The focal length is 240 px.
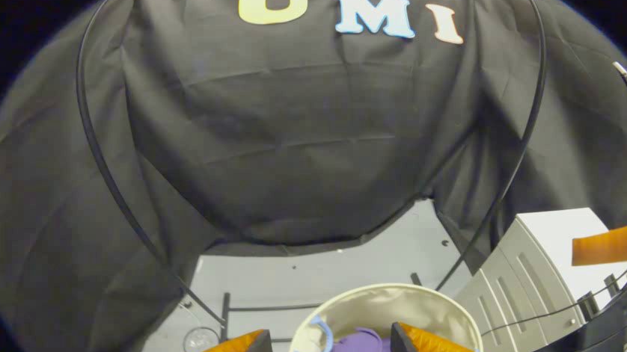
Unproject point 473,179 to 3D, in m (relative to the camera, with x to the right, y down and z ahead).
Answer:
(0.853, -0.013, 1.075)

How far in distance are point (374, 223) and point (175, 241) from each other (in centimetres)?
94.2

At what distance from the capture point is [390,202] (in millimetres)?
1127

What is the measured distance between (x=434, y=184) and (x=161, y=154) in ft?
4.56

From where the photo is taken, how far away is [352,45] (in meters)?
0.81

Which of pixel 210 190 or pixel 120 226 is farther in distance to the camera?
pixel 210 190

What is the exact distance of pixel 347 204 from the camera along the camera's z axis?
1060 millimetres

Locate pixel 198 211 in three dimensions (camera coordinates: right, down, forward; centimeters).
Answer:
(-52.6, 16.7, 99.0)

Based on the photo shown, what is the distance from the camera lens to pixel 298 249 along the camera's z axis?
1032 millimetres

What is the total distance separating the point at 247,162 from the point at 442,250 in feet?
3.29

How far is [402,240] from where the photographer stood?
1060mm

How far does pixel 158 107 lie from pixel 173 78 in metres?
0.14

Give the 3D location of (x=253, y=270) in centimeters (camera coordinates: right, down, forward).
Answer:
(-26.5, 44.8, 92.3)

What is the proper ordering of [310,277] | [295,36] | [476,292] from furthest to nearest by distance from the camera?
[310,277] → [295,36] → [476,292]

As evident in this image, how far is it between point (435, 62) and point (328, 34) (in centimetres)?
48.5

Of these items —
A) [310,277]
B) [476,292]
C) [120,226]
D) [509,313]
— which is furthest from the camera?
[310,277]

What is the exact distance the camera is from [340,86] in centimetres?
86.5

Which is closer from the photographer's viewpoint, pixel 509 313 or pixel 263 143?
pixel 509 313

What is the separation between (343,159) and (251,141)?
0.37 meters

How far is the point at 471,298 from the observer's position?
546mm

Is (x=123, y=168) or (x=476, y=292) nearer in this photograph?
(x=476, y=292)

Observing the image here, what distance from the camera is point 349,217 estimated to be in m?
1.09

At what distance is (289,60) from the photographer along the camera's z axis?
79.9 cm
